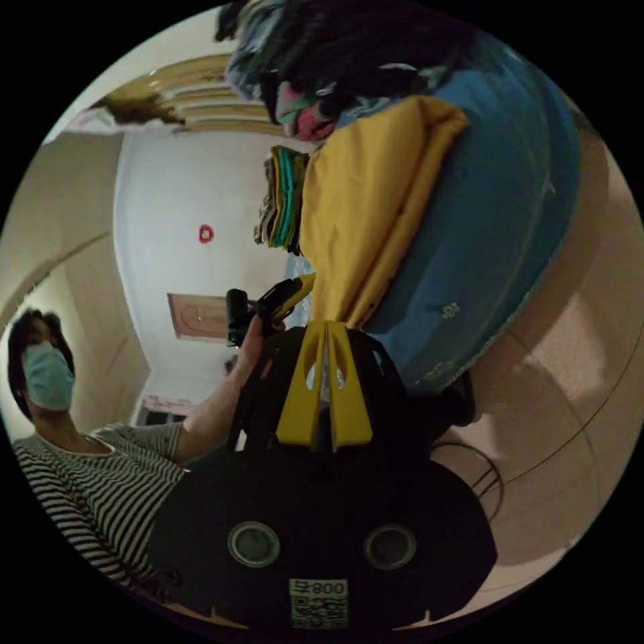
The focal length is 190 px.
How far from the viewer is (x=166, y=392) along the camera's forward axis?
366.1 cm

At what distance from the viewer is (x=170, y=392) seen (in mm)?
3699
